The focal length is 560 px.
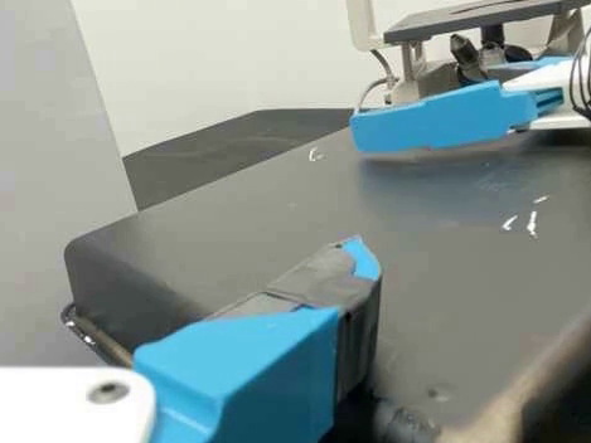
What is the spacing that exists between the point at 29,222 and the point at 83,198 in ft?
0.116

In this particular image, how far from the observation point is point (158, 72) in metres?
1.119

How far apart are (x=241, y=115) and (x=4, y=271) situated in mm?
968

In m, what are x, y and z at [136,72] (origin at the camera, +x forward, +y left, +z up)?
(1.091, 0.313, 0.295)

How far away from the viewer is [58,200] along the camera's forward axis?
0.342 metres

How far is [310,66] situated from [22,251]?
0.862m

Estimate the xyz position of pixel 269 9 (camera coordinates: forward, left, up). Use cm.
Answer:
(111.6, 5.3, 42.8)

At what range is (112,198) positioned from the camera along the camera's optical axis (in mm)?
367

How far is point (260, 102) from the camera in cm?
123.1

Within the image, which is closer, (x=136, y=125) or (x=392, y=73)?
(x=392, y=73)

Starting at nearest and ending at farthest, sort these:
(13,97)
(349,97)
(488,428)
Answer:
(488,428) < (13,97) < (349,97)

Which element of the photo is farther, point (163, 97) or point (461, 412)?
point (163, 97)

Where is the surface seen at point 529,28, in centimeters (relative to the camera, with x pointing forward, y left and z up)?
(61.4, -25.2, 20.9)

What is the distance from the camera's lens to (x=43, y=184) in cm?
33.4

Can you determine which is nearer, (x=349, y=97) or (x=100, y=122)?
(x=100, y=122)

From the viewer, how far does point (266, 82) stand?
1194 millimetres

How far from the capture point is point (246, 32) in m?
1.175

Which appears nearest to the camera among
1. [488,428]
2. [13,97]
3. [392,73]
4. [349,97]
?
[488,428]

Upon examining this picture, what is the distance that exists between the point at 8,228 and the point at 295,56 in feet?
2.892

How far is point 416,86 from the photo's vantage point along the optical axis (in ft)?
1.894

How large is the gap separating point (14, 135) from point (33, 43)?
55mm

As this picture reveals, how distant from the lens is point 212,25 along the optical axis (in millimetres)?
1176

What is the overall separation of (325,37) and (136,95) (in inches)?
15.26
